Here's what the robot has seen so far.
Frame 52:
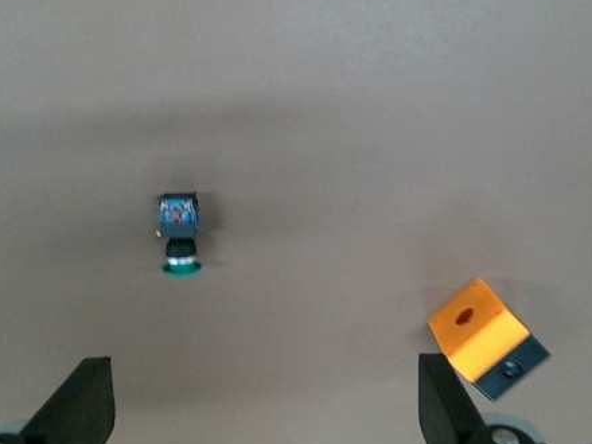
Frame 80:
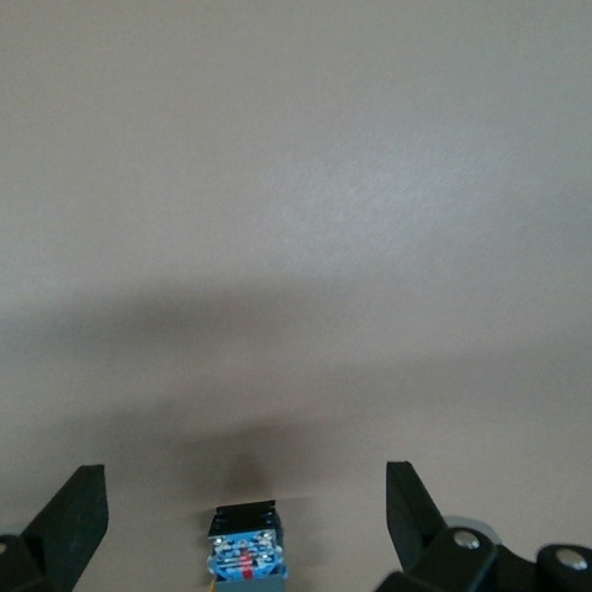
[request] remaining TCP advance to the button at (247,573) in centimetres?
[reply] 5.2 centimetres.
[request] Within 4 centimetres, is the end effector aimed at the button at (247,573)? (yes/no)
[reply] No.
